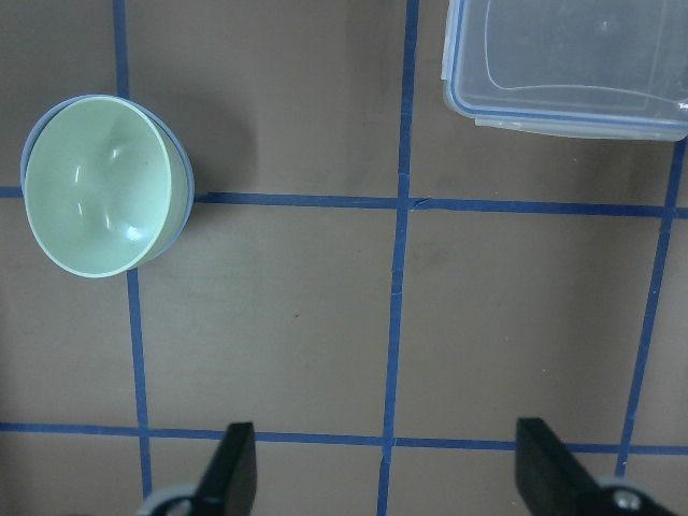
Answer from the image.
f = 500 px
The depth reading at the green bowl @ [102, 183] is 43.2 cm.
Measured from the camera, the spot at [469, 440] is 49.3 cm away.
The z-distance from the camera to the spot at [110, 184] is 43.4 cm.
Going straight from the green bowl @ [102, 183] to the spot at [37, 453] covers 29.4 cm.
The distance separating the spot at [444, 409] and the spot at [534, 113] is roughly 28.7 cm.
